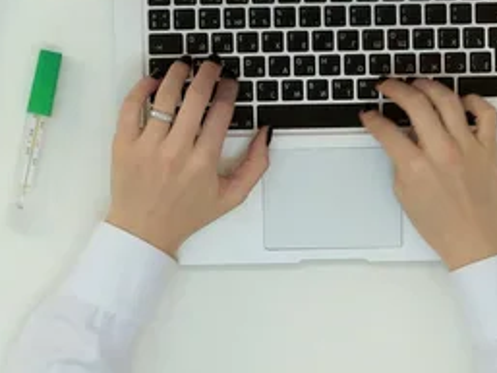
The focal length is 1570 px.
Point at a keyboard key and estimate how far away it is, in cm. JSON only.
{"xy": [314, 114], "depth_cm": 118.7}
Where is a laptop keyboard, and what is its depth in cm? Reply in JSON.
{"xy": [335, 47], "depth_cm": 118.5}
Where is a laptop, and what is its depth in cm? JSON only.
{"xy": [337, 60], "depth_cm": 118.5}
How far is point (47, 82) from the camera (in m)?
1.20
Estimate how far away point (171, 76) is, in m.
1.17
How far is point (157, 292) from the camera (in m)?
1.19
